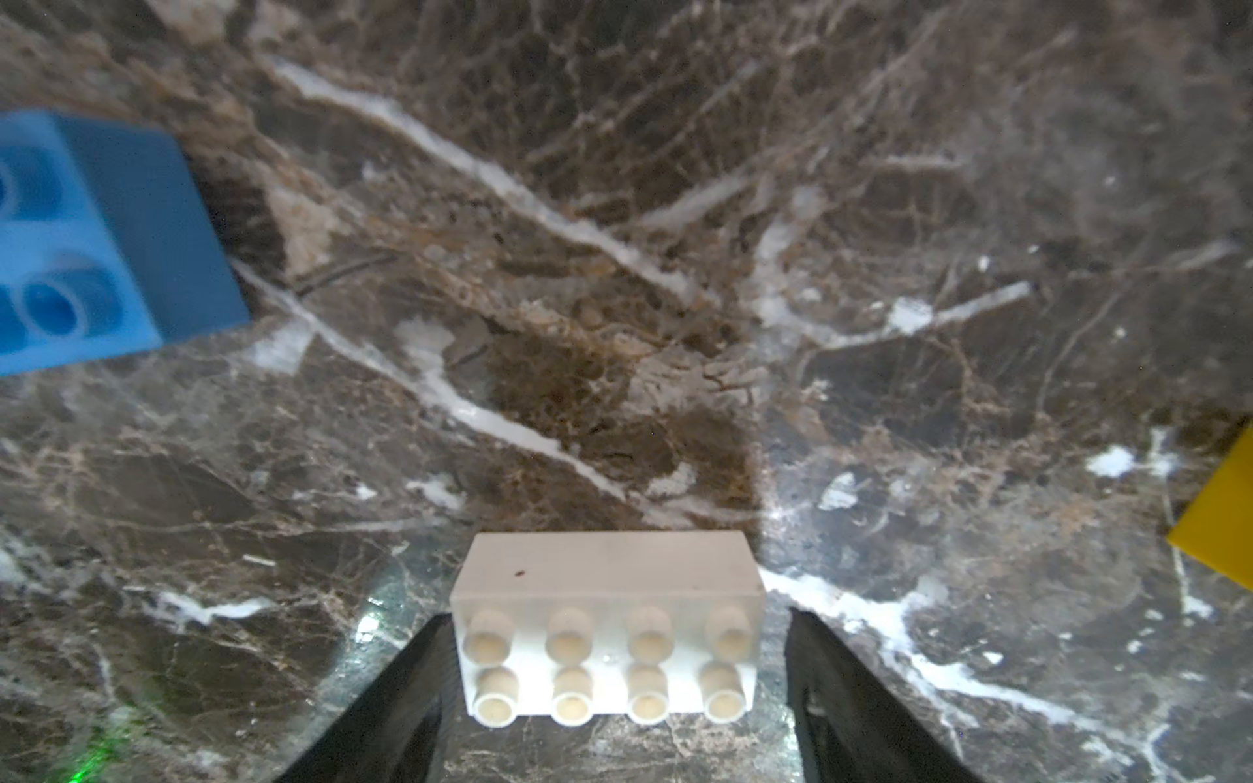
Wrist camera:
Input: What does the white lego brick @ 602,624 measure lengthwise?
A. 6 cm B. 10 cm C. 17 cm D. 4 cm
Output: A
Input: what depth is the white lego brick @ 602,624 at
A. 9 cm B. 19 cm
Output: A
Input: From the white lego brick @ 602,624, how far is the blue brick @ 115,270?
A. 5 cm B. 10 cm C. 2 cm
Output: B
